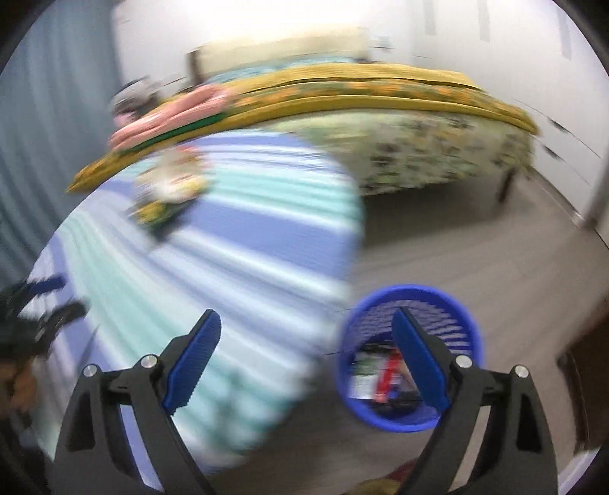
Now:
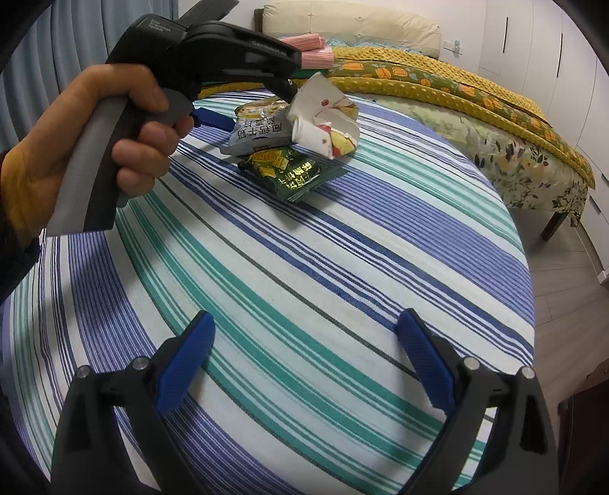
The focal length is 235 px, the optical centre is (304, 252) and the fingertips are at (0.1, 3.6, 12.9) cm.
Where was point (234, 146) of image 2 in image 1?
[132, 207]
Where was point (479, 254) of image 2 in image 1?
[277, 233]
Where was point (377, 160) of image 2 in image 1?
[227, 185]
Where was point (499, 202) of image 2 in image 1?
[333, 182]
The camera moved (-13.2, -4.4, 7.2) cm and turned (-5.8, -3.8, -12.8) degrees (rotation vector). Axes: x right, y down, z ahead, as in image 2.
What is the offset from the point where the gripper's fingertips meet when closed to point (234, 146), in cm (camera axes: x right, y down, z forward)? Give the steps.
Same point in image 1: (132, 207)
Lens distortion: too large to triangulate
Estimated depth ≈ 19.7 cm
Right of the camera ≈ -6.5 cm
Down from the camera ≈ -9.9 cm
Offset = (right, down, depth) - fingertips = (-6.5, -9.9, 19.7) - (0.1, 3.6, 12.9) = (-6.6, -13.5, 6.8) cm
Between the fingers? no
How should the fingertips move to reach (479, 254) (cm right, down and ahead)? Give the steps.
Same point in image 1: (277, 233)
Lens distortion: too large to triangulate
Estimated depth ≈ 13.9 cm
Right of the camera ≈ 13.0 cm
Down from the camera ≈ 0.1 cm
Offset = (right, down, depth) - fingertips = (13.0, 0.1, 13.9) - (0.1, 3.6, 12.9) = (12.9, -3.5, 1.0) cm
Between the fingers? no
